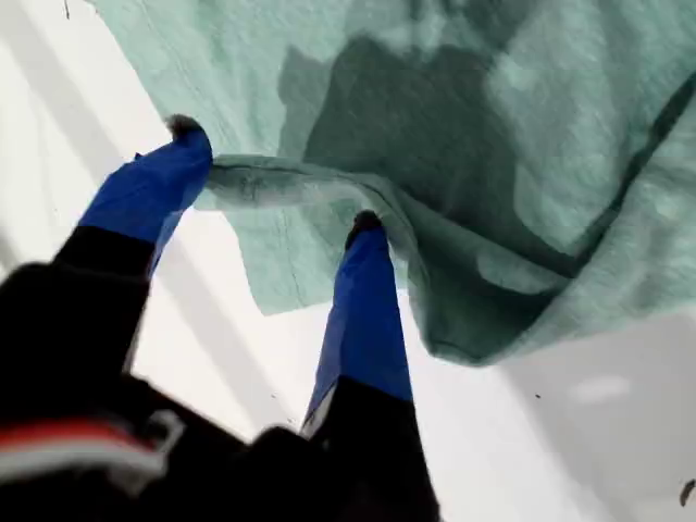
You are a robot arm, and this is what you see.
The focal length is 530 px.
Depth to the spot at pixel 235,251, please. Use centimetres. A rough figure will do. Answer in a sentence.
The distance between the lens and the spot at pixel 235,251 is 24cm.

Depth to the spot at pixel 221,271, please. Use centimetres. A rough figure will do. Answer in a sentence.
The scene depth at the spot at pixel 221,271 is 25cm.

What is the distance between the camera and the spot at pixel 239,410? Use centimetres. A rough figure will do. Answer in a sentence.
From where the picture was taken, the spot at pixel 239,410 is about 29cm away.

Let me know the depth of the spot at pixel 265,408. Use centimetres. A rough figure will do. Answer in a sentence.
The camera is separated from the spot at pixel 265,408 by 28cm.

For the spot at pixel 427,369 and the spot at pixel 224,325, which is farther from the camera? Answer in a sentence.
Checking the spot at pixel 427,369 against the spot at pixel 224,325, the farther from the camera turns out to be the spot at pixel 224,325.

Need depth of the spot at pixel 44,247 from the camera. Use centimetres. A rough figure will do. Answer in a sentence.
The distance between the lens and the spot at pixel 44,247 is 33cm.

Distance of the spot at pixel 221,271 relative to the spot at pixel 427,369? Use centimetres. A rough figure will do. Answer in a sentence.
A string stretched from the spot at pixel 427,369 to the spot at pixel 221,271 would measure 11cm.

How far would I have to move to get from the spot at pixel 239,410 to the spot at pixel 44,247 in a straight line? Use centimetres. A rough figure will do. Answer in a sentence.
Going straight from the spot at pixel 239,410 to the spot at pixel 44,247 covers 16cm.

